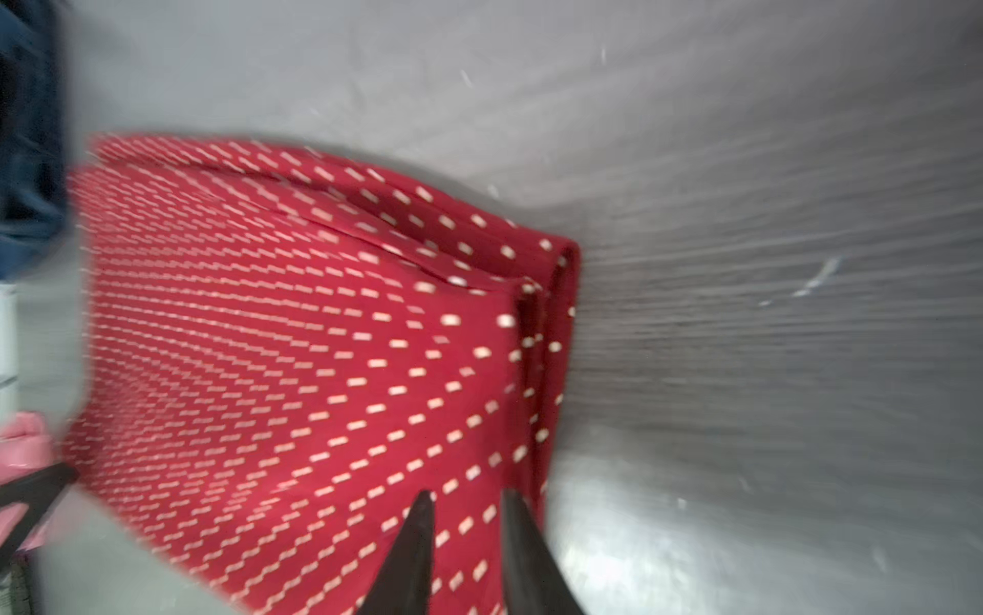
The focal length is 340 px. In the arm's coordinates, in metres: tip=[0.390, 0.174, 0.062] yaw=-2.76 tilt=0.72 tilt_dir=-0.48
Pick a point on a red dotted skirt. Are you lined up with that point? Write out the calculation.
Red dotted skirt: at (292, 346)
Going straight down, the gripper lands at: (511, 469)
Error right in the picture ≈ -0.117 m
Error up in the picture ≈ 0.039 m
Picture right, in the arm's axes = (cos(yaw), sin(yaw)) = (cos(-2.76), sin(-2.76)) = (-0.928, -0.372)
Picture up, in the arm's axes = (-sin(yaw), cos(yaw)) = (0.372, -0.928)
Move = error right × picture right + error up × picture up = -0.117 × (-0.928, -0.372) + 0.039 × (0.372, -0.928) = (0.123, 0.007) m
Goal = tip + move = (0.390, 0.174) + (0.123, 0.007) = (0.513, 0.181) m
Length of the move = √(0.123² + 0.007²) = 0.123 m
Lined up (within 0.02 m)? 0.123 ≥ 0.02, so no
